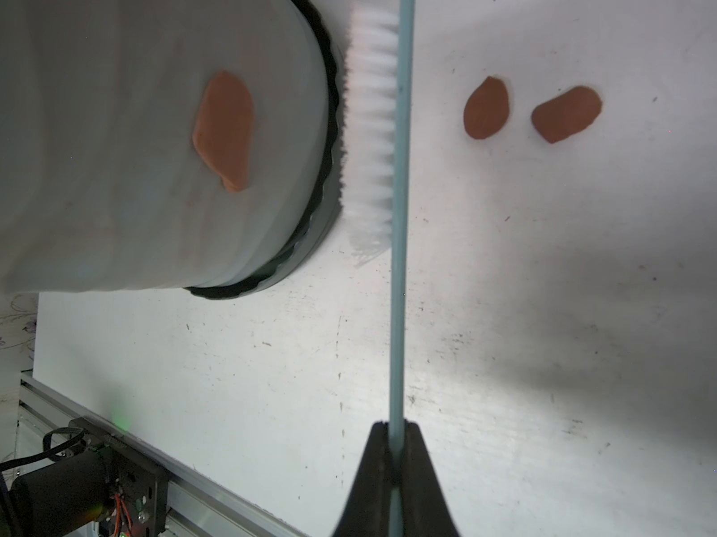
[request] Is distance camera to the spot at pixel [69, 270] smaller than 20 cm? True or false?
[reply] true
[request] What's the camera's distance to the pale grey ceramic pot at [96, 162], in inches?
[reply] about 4.3 in
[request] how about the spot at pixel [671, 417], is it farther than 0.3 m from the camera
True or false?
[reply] false
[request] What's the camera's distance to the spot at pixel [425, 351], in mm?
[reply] about 169 mm
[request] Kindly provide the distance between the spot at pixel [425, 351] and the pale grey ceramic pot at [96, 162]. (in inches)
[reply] about 6.3 in
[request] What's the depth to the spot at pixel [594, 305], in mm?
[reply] about 128 mm
